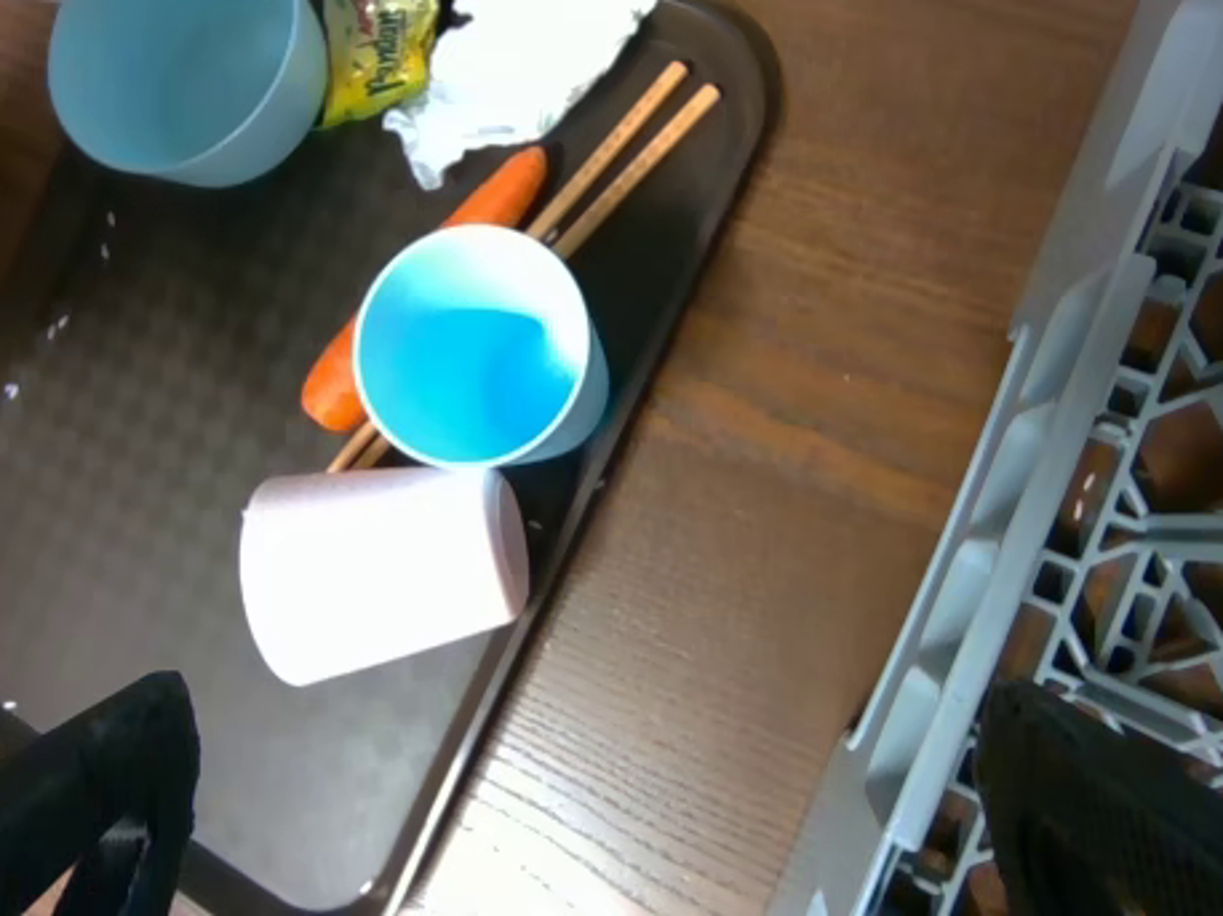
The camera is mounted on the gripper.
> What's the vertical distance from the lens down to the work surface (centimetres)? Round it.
33cm
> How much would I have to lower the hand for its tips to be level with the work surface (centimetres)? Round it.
24cm
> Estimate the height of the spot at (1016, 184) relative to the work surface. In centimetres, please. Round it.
0cm
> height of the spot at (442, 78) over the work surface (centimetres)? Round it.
2cm
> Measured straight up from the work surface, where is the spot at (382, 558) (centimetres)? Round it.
7cm
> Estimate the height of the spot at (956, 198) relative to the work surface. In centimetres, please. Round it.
0cm
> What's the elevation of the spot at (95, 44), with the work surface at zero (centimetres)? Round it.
4cm
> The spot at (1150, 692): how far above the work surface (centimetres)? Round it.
2cm
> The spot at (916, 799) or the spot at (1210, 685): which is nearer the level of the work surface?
the spot at (1210, 685)
